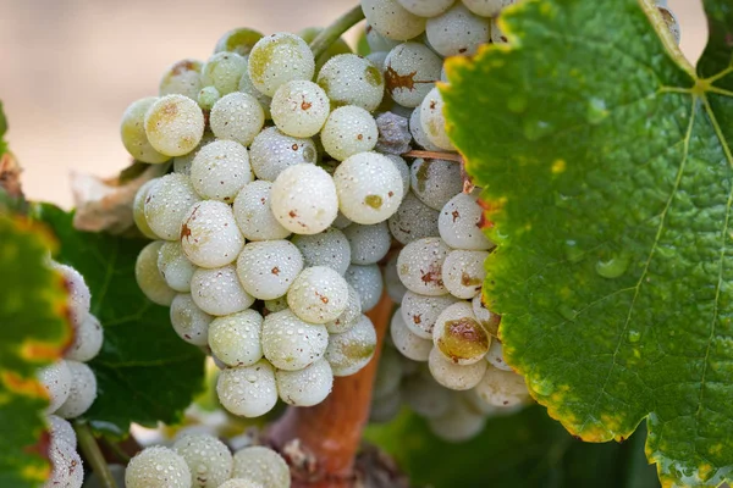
Give your best guess for how wide the grape stem at (336, 31) is. I need it in metres. Reply in plain English. Best guess: 0.003 metres.
Give your best guess for how wide the white grape at (368, 188) is. I need it in metres. Reply in plain English. Best guess: 0.013 metres.
distance from camera to the grape leaf at (130, 334), in metres? Reply in plain English. Maybe 0.310 metres.
